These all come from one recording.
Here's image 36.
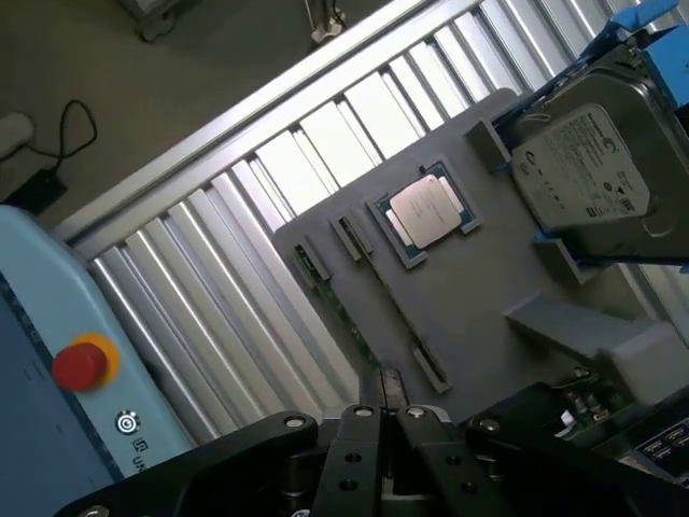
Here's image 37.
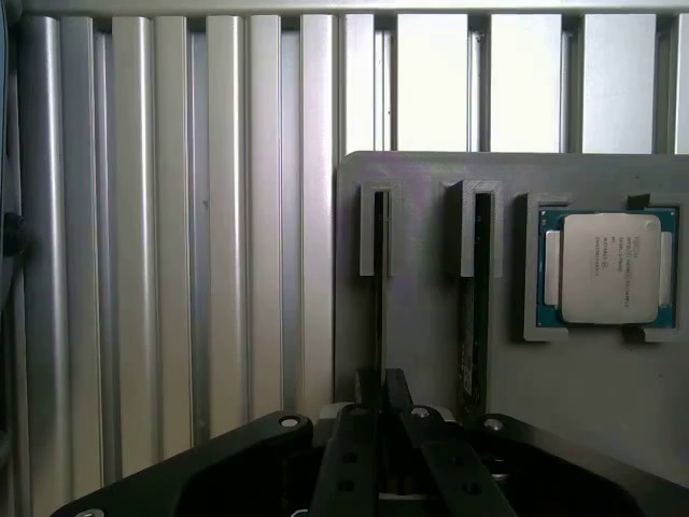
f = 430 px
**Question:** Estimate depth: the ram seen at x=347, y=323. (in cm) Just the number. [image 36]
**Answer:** 31.6

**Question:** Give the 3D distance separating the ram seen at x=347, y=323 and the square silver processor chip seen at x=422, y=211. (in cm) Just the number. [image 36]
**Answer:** 9.9

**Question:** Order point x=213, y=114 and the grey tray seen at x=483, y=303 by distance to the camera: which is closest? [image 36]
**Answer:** grey tray seen at x=483, y=303

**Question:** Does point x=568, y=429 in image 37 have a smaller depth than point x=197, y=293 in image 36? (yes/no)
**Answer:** Yes

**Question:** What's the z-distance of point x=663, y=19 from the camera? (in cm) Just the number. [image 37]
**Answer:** 18.1

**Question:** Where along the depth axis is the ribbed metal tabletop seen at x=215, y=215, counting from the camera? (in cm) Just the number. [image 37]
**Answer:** 18.2

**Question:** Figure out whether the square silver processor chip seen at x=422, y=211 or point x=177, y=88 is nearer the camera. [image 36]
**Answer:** square silver processor chip seen at x=422, y=211

